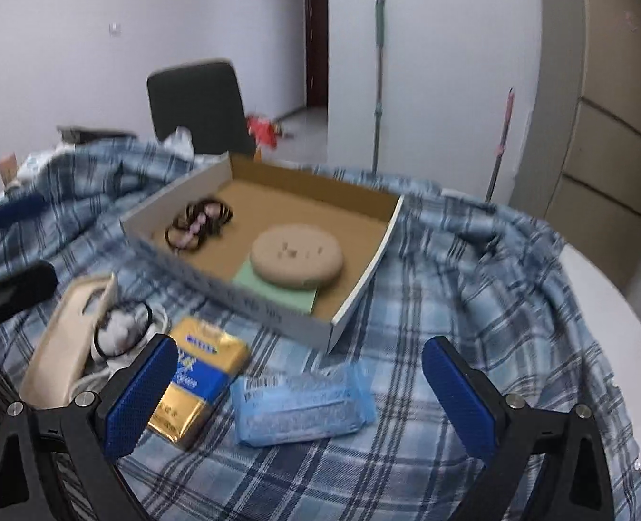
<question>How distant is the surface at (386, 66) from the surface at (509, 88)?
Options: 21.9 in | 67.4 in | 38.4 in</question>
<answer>21.9 in</answer>
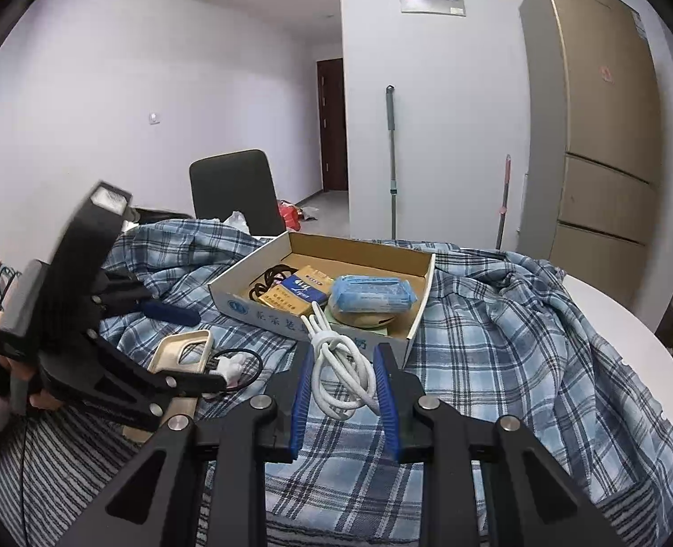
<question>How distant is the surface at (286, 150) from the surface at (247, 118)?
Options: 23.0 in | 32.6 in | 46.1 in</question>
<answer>32.6 in</answer>
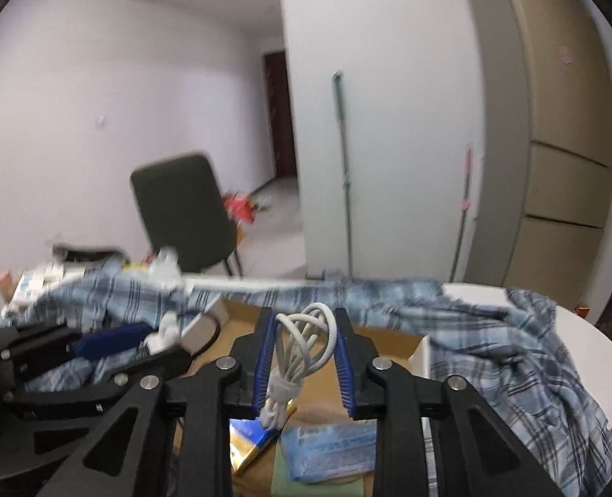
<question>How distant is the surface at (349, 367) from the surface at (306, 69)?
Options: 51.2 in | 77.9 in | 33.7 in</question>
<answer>51.2 in</answer>
